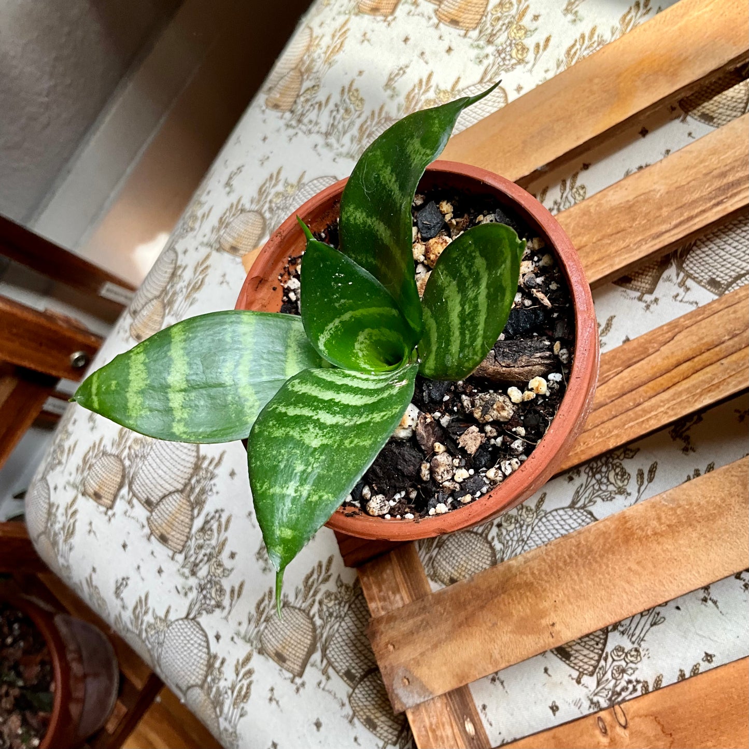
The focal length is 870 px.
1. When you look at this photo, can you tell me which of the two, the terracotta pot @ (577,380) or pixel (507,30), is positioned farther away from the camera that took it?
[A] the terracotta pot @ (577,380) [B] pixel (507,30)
[B]
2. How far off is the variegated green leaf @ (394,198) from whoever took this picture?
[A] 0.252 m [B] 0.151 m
[A]
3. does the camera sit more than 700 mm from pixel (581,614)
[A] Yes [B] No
[B]
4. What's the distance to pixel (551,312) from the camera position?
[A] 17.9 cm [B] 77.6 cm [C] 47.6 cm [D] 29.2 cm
[D]
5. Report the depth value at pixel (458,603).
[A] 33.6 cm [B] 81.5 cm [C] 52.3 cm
[A]
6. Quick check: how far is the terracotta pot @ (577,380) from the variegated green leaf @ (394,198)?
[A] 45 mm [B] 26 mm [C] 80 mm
[C]
